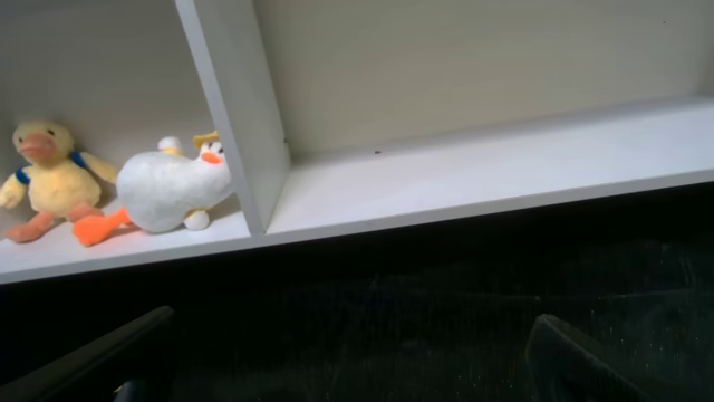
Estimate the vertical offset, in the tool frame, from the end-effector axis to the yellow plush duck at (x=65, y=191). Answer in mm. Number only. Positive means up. -99
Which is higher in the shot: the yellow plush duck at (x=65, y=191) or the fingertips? the yellow plush duck at (x=65, y=191)
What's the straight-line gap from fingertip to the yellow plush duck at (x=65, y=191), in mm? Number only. 430
